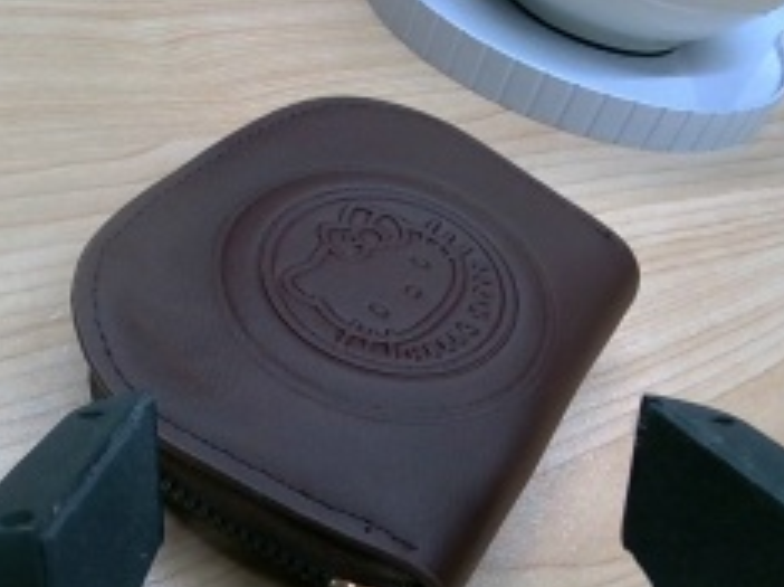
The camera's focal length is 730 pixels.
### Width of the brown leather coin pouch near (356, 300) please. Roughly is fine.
3 inches

